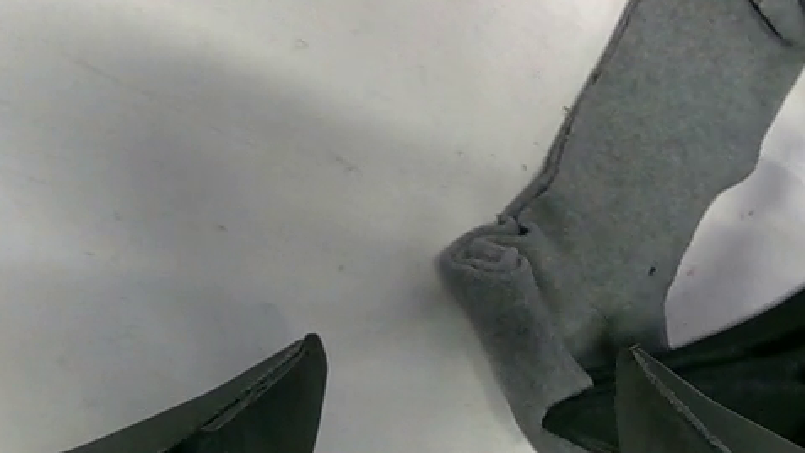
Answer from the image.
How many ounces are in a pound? 16 ounces
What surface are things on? A plain white surface
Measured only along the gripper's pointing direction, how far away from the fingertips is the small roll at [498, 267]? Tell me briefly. I'd say 5.1cm.
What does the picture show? A grey piece of fabric, partly rolled up at one end, lies on a white surface near dark gripper fingers.
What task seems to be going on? A gripper seems to be rolling or unrolling a piece of grey fabric.
